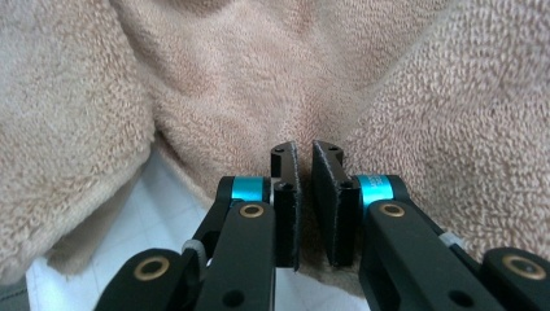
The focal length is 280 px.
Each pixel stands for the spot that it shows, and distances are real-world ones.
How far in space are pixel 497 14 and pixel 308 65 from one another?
9.1 centimetres

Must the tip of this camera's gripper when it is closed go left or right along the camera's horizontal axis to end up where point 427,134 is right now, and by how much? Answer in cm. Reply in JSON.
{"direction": "right", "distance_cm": 4.0}

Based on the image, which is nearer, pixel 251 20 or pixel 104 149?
pixel 104 149

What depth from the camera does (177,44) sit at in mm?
164

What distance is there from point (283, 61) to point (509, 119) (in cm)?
11.1

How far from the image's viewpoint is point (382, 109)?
0.318 ft

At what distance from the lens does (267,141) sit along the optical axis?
13.5cm

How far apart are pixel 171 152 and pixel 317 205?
0.290 ft

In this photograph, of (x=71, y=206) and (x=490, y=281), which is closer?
(x=490, y=281)

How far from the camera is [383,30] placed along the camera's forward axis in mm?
130

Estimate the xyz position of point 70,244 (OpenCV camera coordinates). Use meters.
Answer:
(-0.093, 0.041, 0.128)

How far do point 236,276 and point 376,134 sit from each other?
6.8 cm

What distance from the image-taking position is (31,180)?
104 millimetres

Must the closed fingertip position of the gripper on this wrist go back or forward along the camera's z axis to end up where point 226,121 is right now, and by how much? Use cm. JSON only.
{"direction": "forward", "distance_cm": 3.2}

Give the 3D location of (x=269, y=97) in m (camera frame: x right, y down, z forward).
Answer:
(-0.003, -0.030, 0.149)

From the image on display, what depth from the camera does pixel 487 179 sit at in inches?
3.16

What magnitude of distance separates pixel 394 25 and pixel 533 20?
57 mm

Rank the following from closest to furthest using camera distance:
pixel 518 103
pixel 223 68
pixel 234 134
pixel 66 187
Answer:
1. pixel 518 103
2. pixel 66 187
3. pixel 234 134
4. pixel 223 68

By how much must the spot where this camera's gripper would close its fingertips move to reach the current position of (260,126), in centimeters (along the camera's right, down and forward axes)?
(-1.6, -2.1, 3.0)

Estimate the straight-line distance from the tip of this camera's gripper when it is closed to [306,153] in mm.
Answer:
15

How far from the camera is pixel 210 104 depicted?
0.509 feet

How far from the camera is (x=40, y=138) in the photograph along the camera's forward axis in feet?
0.384

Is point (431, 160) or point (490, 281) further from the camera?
point (431, 160)

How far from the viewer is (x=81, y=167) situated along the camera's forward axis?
112 mm

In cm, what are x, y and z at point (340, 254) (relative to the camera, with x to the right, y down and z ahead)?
(1.9, 2.9, 8.1)

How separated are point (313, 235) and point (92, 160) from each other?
0.307 feet

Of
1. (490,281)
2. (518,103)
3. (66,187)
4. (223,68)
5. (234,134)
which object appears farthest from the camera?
(223,68)
